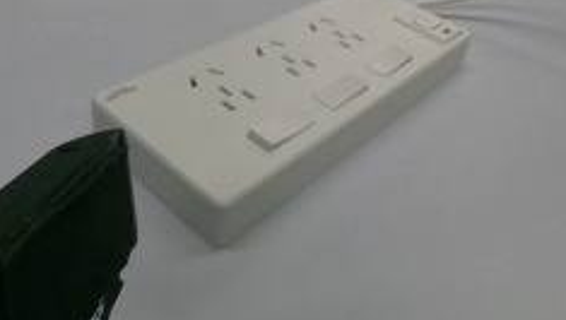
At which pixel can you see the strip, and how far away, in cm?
[283,99], 24.6 cm

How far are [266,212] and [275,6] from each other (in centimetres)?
19.1

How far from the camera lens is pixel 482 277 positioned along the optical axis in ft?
0.704

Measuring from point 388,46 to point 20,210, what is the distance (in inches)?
10.02

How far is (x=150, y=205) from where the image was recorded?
0.732ft

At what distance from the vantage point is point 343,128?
0.792 ft

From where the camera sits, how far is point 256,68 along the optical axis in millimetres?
263

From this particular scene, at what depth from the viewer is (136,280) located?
198 millimetres

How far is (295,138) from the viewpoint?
0.748 feet

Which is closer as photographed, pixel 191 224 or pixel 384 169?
pixel 191 224

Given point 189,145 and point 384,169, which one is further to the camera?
point 384,169

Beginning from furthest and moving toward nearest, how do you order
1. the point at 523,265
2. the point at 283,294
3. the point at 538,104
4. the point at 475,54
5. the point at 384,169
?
the point at 475,54 > the point at 538,104 > the point at 384,169 > the point at 523,265 > the point at 283,294

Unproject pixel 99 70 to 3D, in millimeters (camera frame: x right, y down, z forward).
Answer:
(-99, -49, 285)

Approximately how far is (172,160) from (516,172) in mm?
174

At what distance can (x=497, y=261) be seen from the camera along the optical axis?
0.727 ft

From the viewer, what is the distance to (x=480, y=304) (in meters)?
0.206

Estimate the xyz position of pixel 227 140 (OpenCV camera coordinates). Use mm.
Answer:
(-23, -8, 221)

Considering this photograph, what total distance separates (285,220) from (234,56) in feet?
0.304
